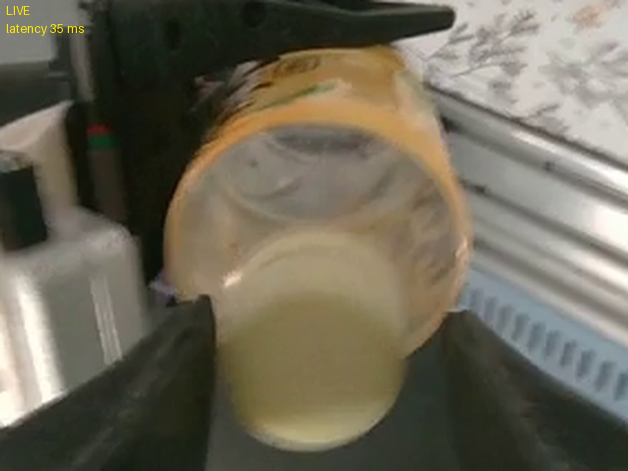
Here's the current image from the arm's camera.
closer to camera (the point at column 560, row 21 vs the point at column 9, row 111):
The point at column 9, row 111.
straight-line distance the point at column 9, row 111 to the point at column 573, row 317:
32.8 centimetres.
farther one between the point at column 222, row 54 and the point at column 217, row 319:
The point at column 222, row 54.
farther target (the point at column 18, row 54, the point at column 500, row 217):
The point at column 18, row 54.
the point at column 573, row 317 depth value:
47.0 centimetres.
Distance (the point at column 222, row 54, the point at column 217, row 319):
10.2 centimetres.
